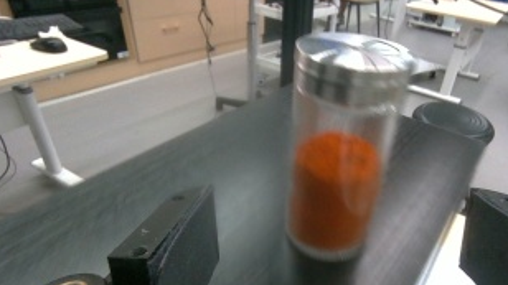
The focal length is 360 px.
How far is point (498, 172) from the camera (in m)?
1.95
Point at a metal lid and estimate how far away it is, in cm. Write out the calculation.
Location: (355, 66)
Edges: (297, 63), (409, 75)
Span in the image = √((409 − 297)² + (75 − 63)²) = 113 px
Physical span ≈ 4.3 cm
Depth = focal length × physical span ÷ span in the image = 360 × 4.3 ÷ 113 = 13.7 cm
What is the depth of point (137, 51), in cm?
245.4
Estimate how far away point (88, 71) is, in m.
2.24
